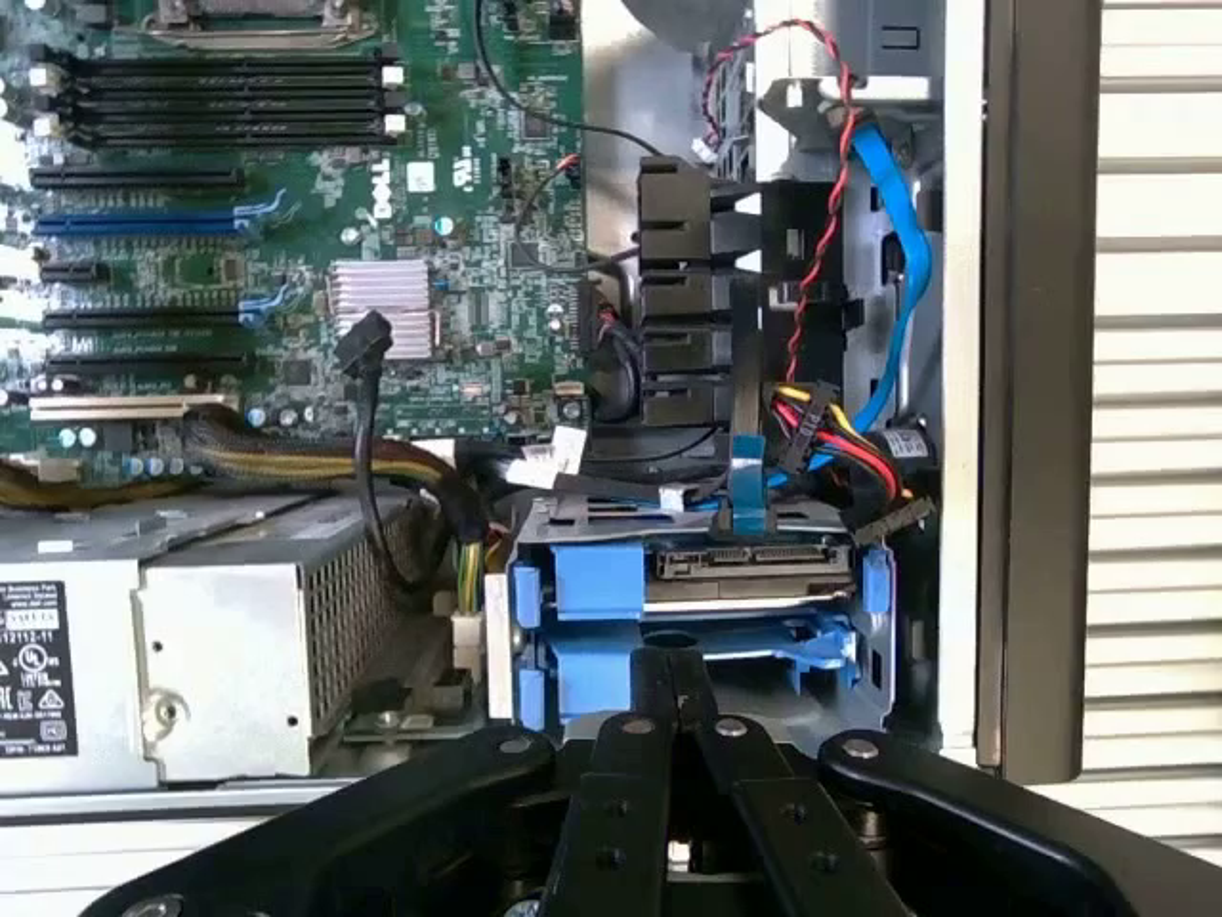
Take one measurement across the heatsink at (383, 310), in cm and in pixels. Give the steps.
Real span ≈ 4.5 cm
Endpoints: (331, 310), (430, 310)
Span in the image = 430 − 331 = 99 px
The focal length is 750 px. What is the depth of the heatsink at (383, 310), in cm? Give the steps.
Distance from the camera = focal length × real span ÷ span in the image = 750 × 4.5 ÷ 99 = 34.1 cm
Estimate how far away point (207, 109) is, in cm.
33.5
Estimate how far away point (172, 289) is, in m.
0.345
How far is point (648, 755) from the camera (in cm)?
10.0
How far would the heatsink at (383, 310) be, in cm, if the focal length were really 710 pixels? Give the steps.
Distance from the camera = focal length × real span ÷ span in the image = 710 × 4.5 ÷ 99 = 32.3 cm
